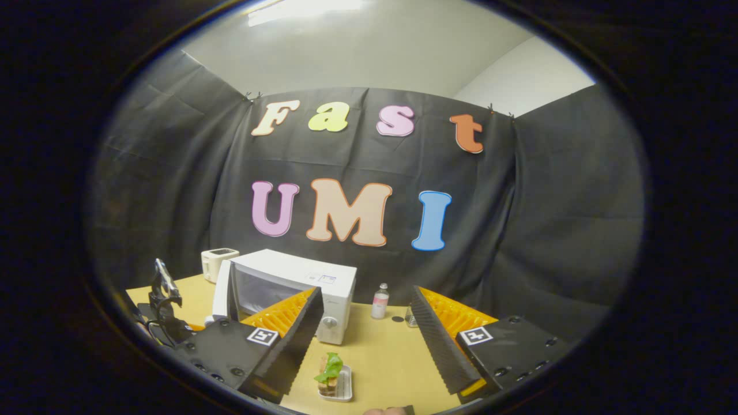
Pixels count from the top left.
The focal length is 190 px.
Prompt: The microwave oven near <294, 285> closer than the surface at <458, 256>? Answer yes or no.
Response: yes

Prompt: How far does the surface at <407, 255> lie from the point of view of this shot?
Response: I'd estimate 781 millimeters.

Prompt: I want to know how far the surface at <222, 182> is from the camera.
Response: Its depth is about 806 millimeters.

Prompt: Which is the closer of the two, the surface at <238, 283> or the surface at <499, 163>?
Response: The surface at <238, 283> is in front.

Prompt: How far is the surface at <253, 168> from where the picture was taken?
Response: The surface at <253, 168> sits about 813 millimeters away.

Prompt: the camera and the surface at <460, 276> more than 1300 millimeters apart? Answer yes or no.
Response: no

